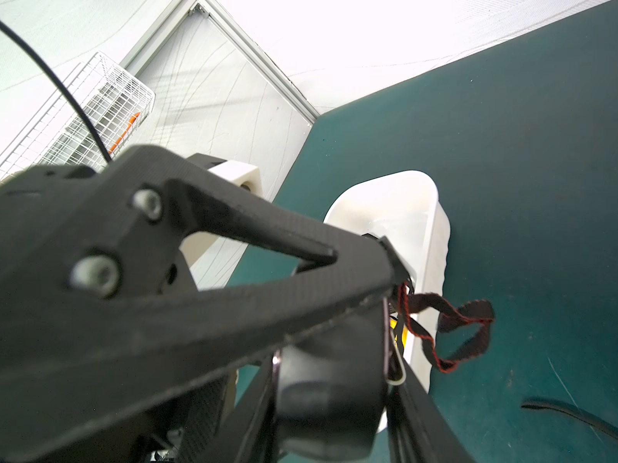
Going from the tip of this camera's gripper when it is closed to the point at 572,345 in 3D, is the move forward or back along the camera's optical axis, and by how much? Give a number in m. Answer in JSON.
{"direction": "forward", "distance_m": 0.086}

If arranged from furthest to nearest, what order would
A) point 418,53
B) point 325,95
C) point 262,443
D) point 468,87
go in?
1. point 325,95
2. point 418,53
3. point 468,87
4. point 262,443

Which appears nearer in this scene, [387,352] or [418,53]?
[387,352]

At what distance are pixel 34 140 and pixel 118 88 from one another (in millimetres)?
160

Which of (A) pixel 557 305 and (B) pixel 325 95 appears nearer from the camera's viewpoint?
(A) pixel 557 305

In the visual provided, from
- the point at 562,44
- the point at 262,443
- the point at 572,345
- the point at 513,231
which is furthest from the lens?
the point at 562,44

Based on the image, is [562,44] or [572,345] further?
[562,44]

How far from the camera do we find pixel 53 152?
484 millimetres

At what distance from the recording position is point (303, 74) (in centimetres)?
65.4

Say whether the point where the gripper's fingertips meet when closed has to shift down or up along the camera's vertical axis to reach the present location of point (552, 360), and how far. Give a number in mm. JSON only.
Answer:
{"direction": "down", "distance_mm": 41}

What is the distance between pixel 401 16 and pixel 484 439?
55.2 cm

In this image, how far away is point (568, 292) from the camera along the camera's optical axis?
0.195 meters

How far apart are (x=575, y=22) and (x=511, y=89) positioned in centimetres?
10.4

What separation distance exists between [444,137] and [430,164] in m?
0.046

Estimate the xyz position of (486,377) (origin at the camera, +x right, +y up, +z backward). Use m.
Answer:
(0.148, -0.113, -0.209)

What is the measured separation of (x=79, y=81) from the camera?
0.506 m

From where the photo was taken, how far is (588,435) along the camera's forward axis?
0.158m

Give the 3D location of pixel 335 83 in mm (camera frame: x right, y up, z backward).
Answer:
(67, 338, -628)

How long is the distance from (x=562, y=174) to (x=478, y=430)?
231 millimetres

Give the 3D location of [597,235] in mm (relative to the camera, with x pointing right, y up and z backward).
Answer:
(236, -3, -198)

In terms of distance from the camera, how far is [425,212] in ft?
1.069

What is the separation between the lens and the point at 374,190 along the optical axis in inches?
13.73

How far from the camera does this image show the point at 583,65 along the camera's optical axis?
10.73 inches

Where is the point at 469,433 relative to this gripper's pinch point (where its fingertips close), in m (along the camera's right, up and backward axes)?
(0.116, -0.100, -0.106)

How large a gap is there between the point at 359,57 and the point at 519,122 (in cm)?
35.8

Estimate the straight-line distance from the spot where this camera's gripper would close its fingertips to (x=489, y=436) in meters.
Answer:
0.185

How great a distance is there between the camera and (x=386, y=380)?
72mm
